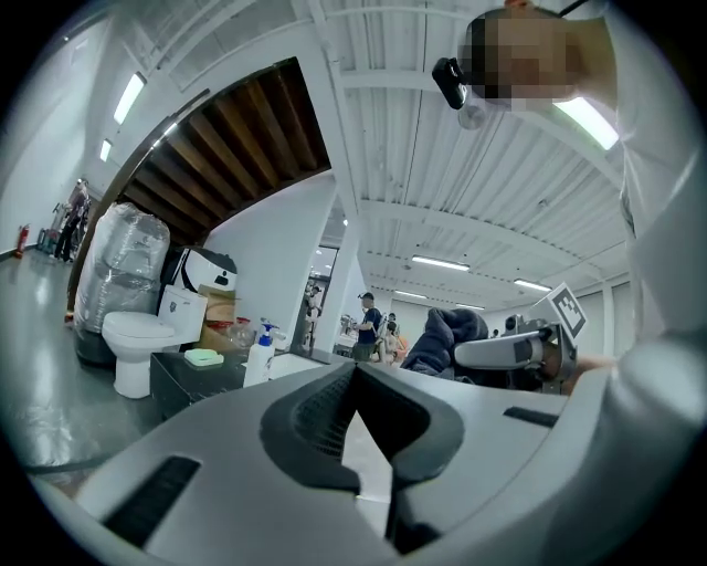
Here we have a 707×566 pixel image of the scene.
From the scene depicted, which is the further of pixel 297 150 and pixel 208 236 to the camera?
pixel 208 236

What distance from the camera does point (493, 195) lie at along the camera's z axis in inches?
63.02

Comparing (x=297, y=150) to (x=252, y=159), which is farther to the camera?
(x=297, y=150)

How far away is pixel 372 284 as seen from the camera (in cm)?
499.1

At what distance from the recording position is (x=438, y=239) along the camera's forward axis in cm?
291.2

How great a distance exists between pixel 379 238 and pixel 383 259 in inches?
33.60

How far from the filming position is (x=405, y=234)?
10.078 feet

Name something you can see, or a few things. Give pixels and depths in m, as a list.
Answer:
- dispenser (260,356): 0.347 m

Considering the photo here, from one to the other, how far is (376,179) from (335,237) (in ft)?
8.32

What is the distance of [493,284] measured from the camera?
373.6cm

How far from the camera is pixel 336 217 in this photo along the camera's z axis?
3471 mm

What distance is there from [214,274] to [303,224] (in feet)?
3.35

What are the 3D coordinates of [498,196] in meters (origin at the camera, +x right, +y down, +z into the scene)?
(1.833, -1.089, 1.575)

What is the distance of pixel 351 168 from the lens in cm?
163.4

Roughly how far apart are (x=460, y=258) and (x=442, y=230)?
1143 millimetres

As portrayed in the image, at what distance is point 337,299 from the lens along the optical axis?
2.36m

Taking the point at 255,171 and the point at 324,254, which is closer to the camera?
the point at 255,171

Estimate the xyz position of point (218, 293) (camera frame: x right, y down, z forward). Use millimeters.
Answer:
(-1094, 92, 1131)
